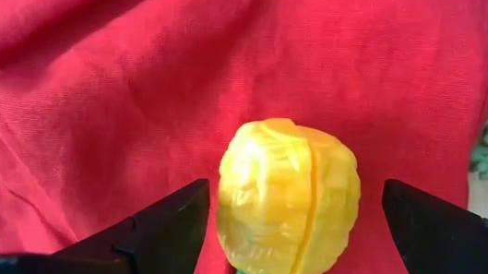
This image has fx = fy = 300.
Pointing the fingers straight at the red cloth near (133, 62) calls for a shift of 6.2 cm to the left and 4.6 cm up.
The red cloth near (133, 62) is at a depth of 10.7 cm.
